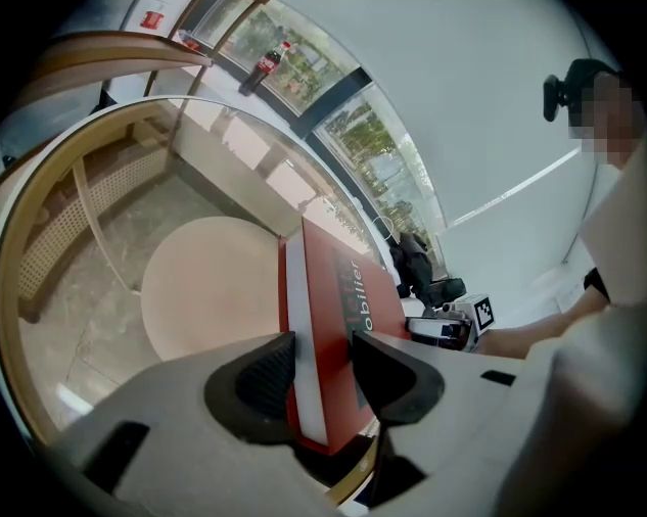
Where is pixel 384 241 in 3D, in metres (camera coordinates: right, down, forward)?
(0.375, -0.103, 0.902)

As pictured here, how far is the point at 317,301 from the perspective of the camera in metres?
0.108

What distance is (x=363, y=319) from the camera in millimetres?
135

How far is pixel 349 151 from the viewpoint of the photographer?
688 millimetres

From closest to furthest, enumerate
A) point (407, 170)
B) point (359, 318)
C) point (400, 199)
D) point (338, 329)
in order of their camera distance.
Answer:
point (338, 329), point (359, 318), point (407, 170), point (400, 199)

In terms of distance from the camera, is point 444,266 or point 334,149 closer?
point 334,149

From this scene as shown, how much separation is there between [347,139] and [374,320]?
82.8 centimetres

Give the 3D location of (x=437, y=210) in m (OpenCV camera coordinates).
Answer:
(0.605, -0.250, 0.685)

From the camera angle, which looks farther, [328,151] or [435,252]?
[435,252]

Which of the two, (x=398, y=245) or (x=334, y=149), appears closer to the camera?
(x=334, y=149)

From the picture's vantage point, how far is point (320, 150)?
0.608 metres

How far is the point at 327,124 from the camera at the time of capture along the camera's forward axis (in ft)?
1.957

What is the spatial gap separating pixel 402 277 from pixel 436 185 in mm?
503

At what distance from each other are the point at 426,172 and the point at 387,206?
335mm

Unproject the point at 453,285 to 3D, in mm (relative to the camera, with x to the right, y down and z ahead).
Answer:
(892, 189, 870)

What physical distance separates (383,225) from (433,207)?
29.7 centimetres

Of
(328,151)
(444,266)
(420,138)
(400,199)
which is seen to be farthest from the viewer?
(444,266)

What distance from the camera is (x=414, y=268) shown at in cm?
74.9

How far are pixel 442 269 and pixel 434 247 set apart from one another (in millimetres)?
247

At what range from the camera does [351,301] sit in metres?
0.132

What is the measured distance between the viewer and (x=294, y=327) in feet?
0.342

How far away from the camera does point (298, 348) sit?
0.325 feet

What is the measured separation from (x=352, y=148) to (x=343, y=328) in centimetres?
84.0
